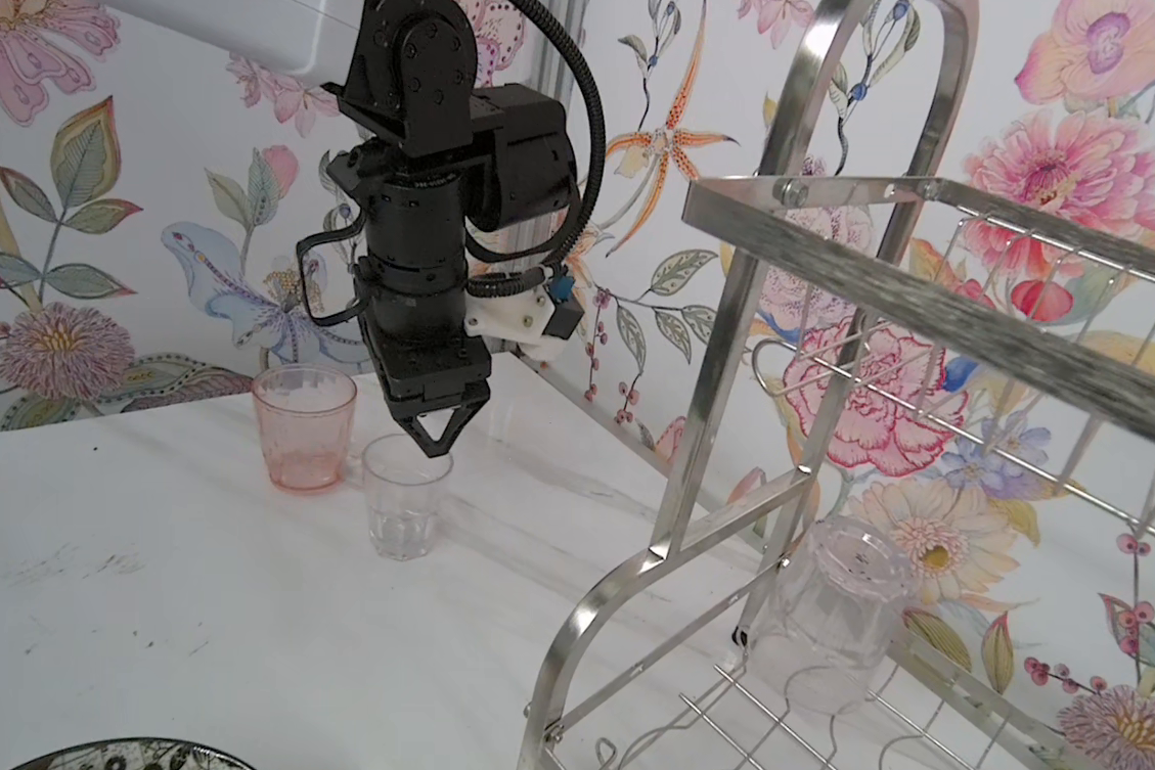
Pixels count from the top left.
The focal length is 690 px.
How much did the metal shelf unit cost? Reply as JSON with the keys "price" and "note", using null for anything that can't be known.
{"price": null, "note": "The photo doesn't show what it cost."}

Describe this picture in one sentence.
A black robot arm hangs over a white table with drinking glasses on it, beside a metal wire rack and in front of floral-patterned walls.

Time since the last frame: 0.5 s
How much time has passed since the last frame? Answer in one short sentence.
0.5 s has passed since the last frame.

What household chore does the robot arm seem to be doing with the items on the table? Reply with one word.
Tidying

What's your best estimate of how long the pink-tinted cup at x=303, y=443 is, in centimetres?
9.8 cm

